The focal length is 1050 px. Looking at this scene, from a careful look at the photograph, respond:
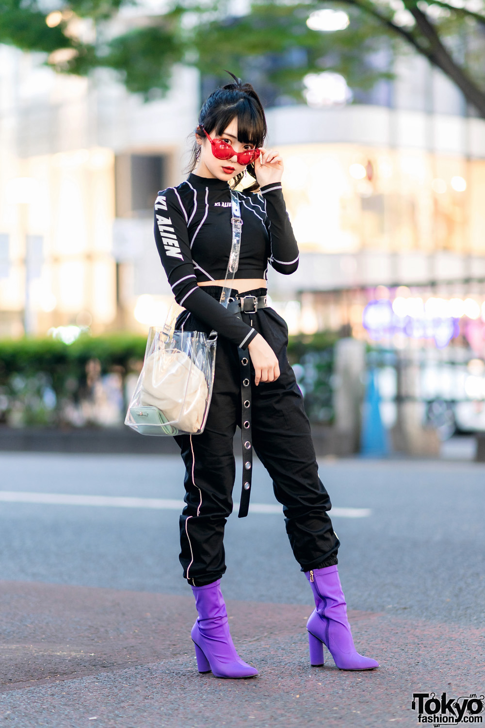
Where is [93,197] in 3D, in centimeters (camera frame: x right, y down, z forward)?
(-499, -557, 3525)

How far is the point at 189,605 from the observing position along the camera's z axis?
15.9 feet

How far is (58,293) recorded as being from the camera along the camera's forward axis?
35938mm

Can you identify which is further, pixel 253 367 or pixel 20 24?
pixel 20 24

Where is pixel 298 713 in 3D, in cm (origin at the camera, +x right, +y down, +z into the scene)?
(16, 101, 306)

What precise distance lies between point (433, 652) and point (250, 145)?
1.88 m

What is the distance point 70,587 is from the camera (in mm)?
5254

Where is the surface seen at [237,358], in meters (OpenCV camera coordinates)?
(-0.02, -0.02, 3.52)

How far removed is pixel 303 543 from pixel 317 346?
893cm

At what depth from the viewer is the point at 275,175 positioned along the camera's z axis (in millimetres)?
3518

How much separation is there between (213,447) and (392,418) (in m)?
8.96

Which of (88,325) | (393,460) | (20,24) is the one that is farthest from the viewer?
(88,325)

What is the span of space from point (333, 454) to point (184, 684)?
8.45m

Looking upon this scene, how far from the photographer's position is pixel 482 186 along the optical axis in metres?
32.9

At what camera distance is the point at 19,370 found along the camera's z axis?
14.0 metres

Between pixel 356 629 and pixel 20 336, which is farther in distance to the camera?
pixel 20 336

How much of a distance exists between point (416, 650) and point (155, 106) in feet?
97.5

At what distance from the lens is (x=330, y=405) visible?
1218 cm

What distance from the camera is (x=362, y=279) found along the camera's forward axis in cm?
3012

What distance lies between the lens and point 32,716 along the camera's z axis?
3.12m

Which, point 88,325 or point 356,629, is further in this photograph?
point 88,325

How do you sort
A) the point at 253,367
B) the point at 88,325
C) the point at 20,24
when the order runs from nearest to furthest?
the point at 253,367
the point at 20,24
the point at 88,325

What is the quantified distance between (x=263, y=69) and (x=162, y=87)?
3189 mm
